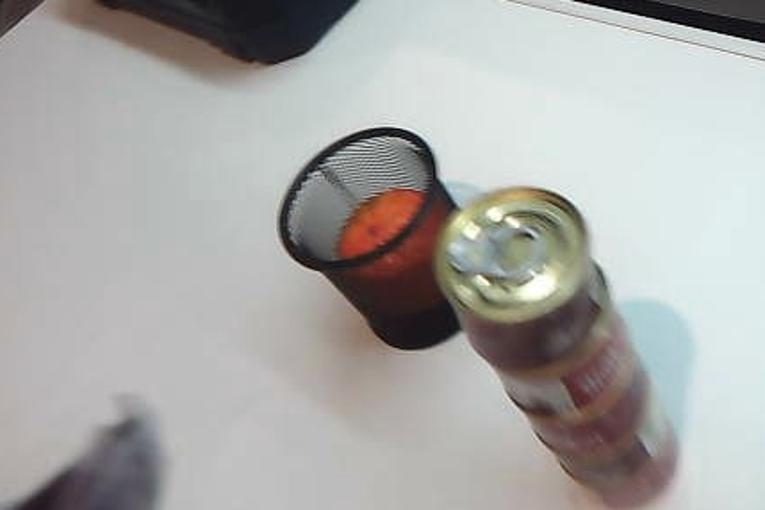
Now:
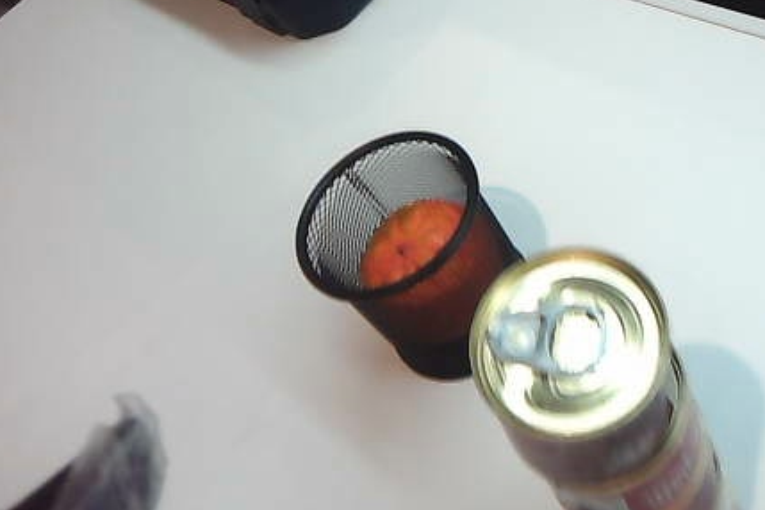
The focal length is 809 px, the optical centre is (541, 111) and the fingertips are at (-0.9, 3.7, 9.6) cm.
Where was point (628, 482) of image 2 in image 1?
[565, 365]
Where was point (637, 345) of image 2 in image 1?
[565, 254]
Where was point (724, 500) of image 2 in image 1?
[654, 407]
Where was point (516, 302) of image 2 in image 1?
[468, 229]
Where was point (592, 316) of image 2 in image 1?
[530, 235]
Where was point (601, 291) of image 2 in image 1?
[536, 218]
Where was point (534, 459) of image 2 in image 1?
[486, 348]
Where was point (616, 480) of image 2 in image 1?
[554, 364]
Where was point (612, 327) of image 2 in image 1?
[545, 242]
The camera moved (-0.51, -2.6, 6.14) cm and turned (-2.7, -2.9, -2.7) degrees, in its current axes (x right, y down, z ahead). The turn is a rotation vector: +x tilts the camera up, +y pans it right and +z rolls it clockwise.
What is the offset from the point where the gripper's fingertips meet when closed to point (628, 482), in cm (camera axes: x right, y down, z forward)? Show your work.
In image 1: (565, 365)
Lens distortion: small
With the camera's turn undone = (565, 365) rotated by (2.7, 2.9, 2.7) degrees = (594, 326)
Disparity in y = 326 - 482 = -156 px
Pixels from centre = 326 - 111 = 215 px
Depth = (focal length * move down - pixels from centre * move ahead) / disparity = (809 * (-2.6) - 215 * 6.14) / (-156) = (-2103.4 - 1320.1) / (-156) = -3423.5 / (-156) = 21.9 cm
Right of the camera = (x - centre x) * depth / focal length = (628 - 541) * 21.9 / 809 = 2.4 cm
Down from the camera = (y - centre y) * depth / focal length = (482 - 111) * 21.9 / 809 = 10.0 cm
From the fingertips = (right, down, depth) - fingertips = (2.4, 10.0, 21.9) - (-0.9, 3.7, 9.6) = (3.3, 6.3, 12.3) cm
Would closing now pinch that exact spot? no
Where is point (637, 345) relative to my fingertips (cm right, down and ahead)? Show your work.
In image 1: (565, 254)
Lens distortion: small
With the camera's turn undone = (565, 254) rotated by (2.7, 2.9, 2.7) degrees = (600, 217)
Disparity in y = 217 - 345 = -128 px
Pixels from centre = 217 - 111 = 106 px
Depth = (focal length * move down - pixels from centre * move ahead) / disparity = (809 * (-2.6) - 106 * 6.14) / (-128) = (-2103.4 - 650.84) / (-128) = -2754.24 / (-128) = 21.5 cm
Right of the camera = (x - centre x) * depth / focal length = (637 - 541) * 21.5 / 809 = 2.6 cm
Down from the camera = (y - centre y) * depth / focal length = (345 - 111) * 21.5 / 809 = 6.2 cm
From the fingertips = (right, down, depth) - fingertips = (2.6, 6.2, 21.5) - (-0.9, 3.7, 9.6) = (3.5, 2.5, 11.9) cm
Would closing now pinch that exact spot? no
